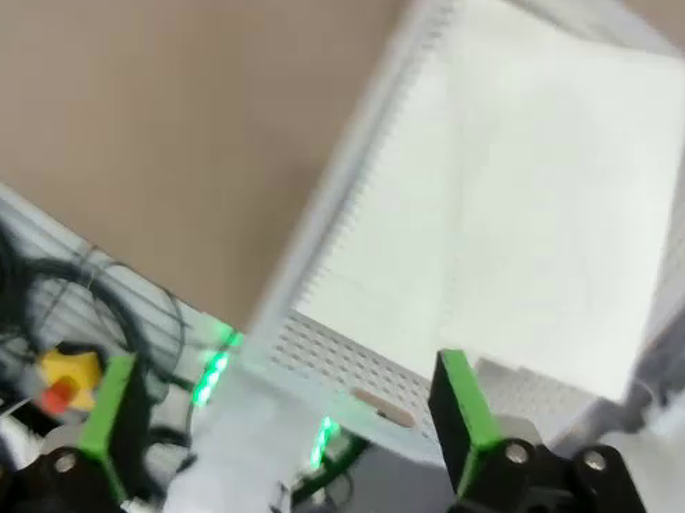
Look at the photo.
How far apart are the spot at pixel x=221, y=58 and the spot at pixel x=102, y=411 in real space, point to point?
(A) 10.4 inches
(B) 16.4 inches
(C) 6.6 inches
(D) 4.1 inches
A
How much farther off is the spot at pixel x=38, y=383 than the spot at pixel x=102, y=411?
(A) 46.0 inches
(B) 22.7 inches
B
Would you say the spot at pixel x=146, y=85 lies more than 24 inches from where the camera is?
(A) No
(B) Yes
A
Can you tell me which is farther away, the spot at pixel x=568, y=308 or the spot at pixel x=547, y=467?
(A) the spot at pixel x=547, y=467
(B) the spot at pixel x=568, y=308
B
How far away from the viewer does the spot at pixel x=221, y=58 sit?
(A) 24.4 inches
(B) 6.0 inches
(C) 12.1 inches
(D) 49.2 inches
C
